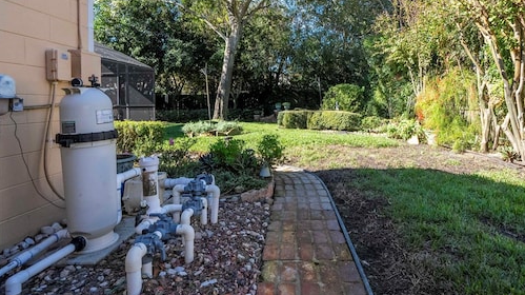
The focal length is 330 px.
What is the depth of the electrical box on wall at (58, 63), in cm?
250.2
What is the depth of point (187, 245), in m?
1.960
